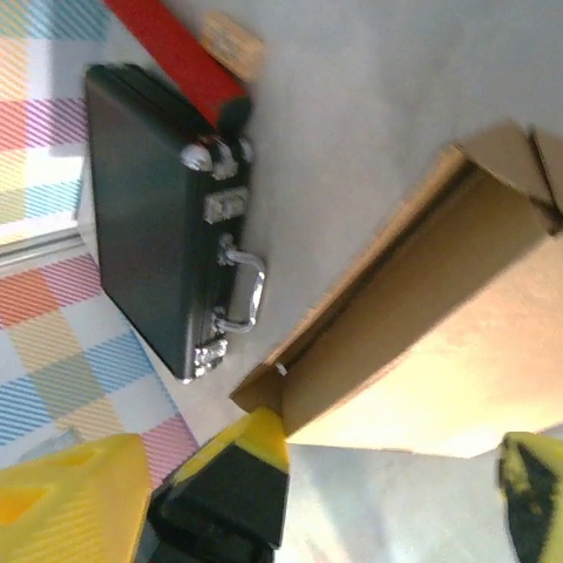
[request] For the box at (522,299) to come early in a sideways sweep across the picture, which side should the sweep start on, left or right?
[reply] right
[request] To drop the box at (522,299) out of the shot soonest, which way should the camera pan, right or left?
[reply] left
